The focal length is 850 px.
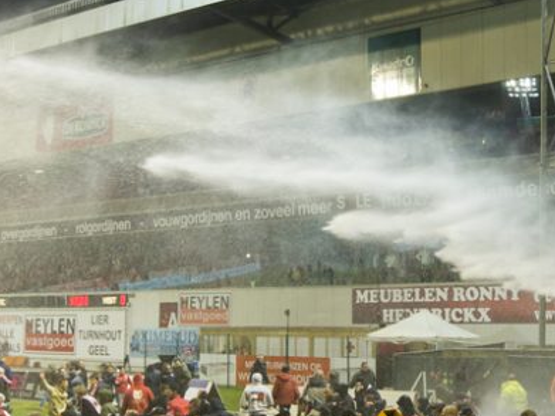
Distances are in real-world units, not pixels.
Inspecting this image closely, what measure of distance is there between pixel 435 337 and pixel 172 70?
65.2ft

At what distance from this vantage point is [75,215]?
1336 inches

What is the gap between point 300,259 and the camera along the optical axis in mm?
27132

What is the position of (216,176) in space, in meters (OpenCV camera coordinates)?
(-2.15, -1.12, 31.15)

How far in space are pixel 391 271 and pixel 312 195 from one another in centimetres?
417

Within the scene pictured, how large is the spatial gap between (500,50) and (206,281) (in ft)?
39.5

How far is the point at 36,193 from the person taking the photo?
36.1m

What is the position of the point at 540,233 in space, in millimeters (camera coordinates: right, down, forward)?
(6053, 583, 18971)

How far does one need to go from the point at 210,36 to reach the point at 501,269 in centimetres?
1509

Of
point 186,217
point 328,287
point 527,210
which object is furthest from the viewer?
point 186,217

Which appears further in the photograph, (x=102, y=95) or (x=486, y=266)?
(x=102, y=95)

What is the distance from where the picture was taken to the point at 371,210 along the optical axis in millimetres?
25340

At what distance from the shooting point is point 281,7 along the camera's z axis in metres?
28.3

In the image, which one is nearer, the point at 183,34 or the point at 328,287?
the point at 328,287

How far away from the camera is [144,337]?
2689 centimetres

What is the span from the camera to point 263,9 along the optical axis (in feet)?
93.8

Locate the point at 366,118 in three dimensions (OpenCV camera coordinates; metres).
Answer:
(2.85, -2.81, 26.58)

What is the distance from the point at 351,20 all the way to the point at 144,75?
34.1ft

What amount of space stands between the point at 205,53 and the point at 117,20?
3227 millimetres

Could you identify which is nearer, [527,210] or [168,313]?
[527,210]

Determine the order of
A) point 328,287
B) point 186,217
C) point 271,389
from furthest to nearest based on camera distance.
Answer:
point 186,217, point 328,287, point 271,389

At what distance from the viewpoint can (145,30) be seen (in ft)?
102

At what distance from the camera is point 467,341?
22.4 meters
